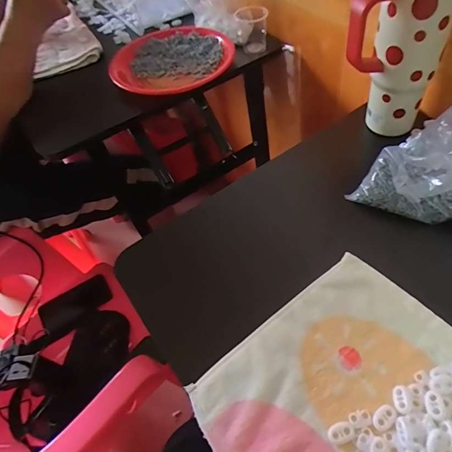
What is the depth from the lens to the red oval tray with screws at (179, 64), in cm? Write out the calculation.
Edge pixels: (108, 73), (235, 48)
Real span parallel to the image plane ~ 25.6 cm
Span in the image = sqrt((235 - 108)**2 + (73 - 48)**2) = 129 px
Focal length ~ 350 px
Depth = focal length * real span / span in the image = 350 * 25.6 / 129 = 69.5 cm
